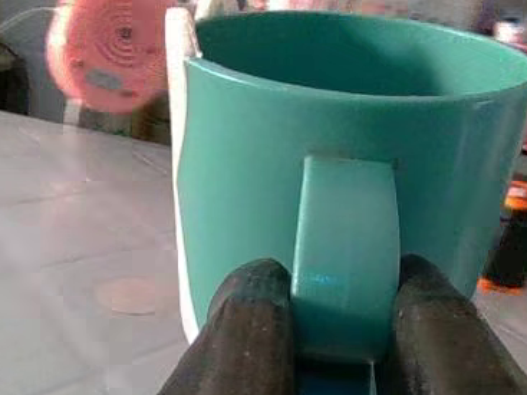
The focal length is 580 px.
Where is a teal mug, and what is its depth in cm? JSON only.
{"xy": [348, 142], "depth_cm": 9.6}
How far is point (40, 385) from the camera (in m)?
0.274
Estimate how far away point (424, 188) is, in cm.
10.3
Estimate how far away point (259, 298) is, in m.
0.076
